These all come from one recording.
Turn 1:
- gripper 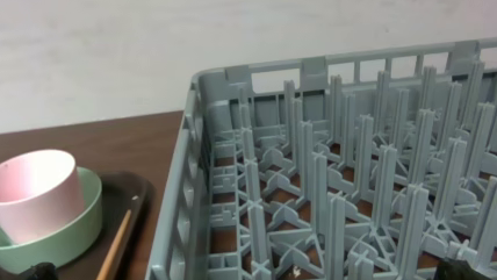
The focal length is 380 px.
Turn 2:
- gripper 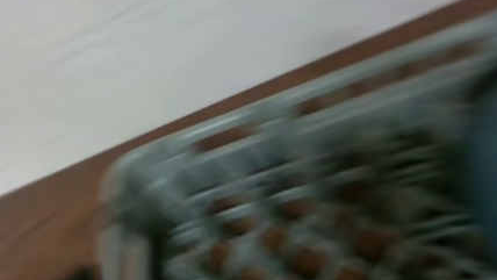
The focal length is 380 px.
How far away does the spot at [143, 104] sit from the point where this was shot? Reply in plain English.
Its depth is about 0.452 m.
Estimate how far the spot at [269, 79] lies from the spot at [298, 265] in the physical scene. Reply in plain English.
~0.230 m
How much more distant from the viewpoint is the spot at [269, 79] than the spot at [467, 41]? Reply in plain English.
0.167 m more distance.
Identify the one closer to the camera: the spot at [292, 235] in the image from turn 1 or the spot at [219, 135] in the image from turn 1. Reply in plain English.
The spot at [292, 235] in the image from turn 1, by the look of it.
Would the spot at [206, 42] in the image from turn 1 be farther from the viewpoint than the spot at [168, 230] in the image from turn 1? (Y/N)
Y
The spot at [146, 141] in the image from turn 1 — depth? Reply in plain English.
The depth is 0.534 m.
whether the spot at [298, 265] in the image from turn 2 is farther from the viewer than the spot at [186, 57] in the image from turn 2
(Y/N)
N
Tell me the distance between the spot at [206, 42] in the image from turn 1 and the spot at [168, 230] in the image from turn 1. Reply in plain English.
About 0.407 m.
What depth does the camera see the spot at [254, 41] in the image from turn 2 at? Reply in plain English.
Its depth is about 0.417 m.
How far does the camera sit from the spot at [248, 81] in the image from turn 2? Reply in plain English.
About 0.456 m from the camera.
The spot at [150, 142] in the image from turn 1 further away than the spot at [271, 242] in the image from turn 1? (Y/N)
Y
